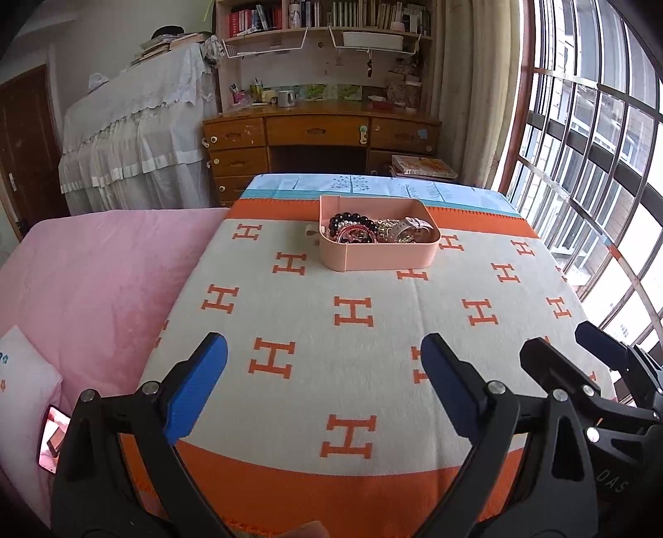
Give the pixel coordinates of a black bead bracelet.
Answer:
(350,219)

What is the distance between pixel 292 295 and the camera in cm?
32.4

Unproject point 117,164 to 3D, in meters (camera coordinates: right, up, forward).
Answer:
(-1.269, 0.579, 1.084)

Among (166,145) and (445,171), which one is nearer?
(445,171)

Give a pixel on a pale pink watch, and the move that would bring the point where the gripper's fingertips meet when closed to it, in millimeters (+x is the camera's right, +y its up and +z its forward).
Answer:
(414, 224), offset (127, 85, 212)

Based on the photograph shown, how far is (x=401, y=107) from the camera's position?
1.21 metres

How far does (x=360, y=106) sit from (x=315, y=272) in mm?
1191

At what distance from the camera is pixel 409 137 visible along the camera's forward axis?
1061 millimetres

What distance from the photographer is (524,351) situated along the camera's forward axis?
3.77 inches

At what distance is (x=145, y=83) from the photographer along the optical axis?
94.2 centimetres

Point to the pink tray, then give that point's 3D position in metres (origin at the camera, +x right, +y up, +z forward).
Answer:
(379, 255), at (0.073, 0.006, 0.336)

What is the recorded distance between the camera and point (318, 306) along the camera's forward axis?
310mm

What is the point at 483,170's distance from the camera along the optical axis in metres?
0.69

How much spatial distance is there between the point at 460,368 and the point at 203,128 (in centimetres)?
142.8

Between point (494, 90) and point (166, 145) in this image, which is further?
point (166, 145)

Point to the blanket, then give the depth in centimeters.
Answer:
(352, 356), 25.8 centimeters

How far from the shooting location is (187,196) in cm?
125.3

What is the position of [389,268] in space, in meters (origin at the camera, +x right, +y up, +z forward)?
(0.092, -0.013, 0.353)

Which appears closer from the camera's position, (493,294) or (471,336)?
(471,336)

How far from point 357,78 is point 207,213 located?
1.30 metres

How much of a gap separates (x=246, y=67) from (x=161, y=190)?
0.97 meters
